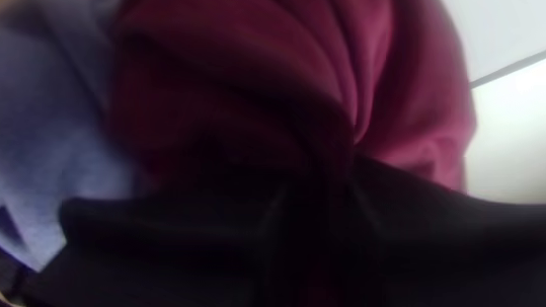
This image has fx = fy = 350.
depth at pixel (514, 162): 78 centimeters
lens-to-pixel (302, 171) distance: 8 centimeters
pixel (489, 119) depth: 60 centimeters
